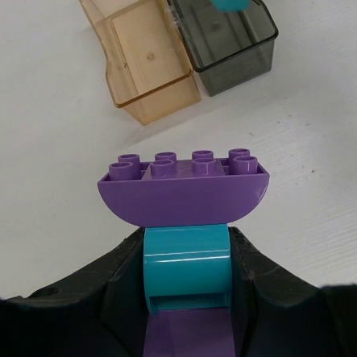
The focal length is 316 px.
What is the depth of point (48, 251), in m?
0.352
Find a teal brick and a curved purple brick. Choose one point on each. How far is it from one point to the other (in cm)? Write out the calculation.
Teal brick: pixel (186, 267), depth ~ 11.2 cm
Curved purple brick: pixel (184, 185), depth ~ 11.5 cm
Offset in the image plane ~ 2.9 cm
Depth offset = 11.5 - 11.2 = 0.3 cm
Total distance = sqrt(offset in the image plane**2 + depth offset**2) = sqrt(2.9**2 + 0.3**2) = 2.9 cm
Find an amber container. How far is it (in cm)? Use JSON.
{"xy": [143, 65], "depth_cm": 35.8}
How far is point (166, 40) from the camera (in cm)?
35.6
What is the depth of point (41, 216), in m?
0.359
